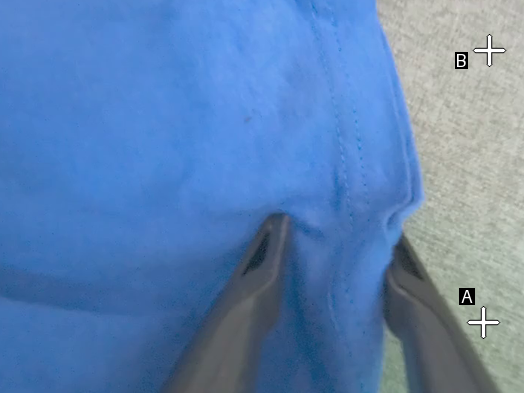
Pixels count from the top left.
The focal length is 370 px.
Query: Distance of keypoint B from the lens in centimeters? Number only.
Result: 9.2
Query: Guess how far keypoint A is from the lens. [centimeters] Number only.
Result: 8.8
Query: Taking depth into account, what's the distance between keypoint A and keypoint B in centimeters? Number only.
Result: 7.4
